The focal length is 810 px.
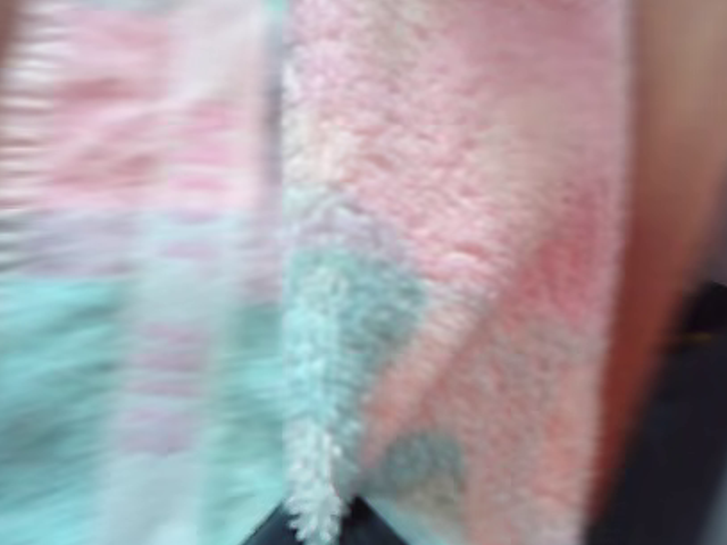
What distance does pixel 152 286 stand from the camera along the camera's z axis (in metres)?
0.190

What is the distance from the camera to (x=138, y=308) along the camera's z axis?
188 mm

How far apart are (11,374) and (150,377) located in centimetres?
3.3

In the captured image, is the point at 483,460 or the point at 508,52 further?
the point at 508,52

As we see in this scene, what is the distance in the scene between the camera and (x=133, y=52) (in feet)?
0.683

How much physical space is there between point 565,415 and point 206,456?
0.275 ft

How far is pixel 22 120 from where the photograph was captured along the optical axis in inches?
8.00

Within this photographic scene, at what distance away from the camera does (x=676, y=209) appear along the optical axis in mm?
213

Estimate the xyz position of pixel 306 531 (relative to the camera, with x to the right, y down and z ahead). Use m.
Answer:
(-0.008, 0.036, 0.109)

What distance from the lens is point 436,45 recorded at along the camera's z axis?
194mm

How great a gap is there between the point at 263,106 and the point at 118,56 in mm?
41

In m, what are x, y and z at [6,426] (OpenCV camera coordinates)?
(-0.083, 0.036, 0.181)

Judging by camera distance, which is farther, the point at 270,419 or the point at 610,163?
the point at 610,163

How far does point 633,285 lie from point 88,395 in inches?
5.31

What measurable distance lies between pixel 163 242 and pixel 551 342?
9.4 cm

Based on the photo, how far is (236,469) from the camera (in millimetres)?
180

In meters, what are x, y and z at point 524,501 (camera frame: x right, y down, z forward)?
(0.036, 0.051, 0.181)

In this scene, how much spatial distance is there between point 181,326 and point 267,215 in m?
0.034

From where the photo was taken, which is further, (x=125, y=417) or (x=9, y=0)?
(x=9, y=0)

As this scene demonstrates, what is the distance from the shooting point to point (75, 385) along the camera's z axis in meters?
0.184

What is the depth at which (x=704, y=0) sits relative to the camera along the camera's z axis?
0.228m
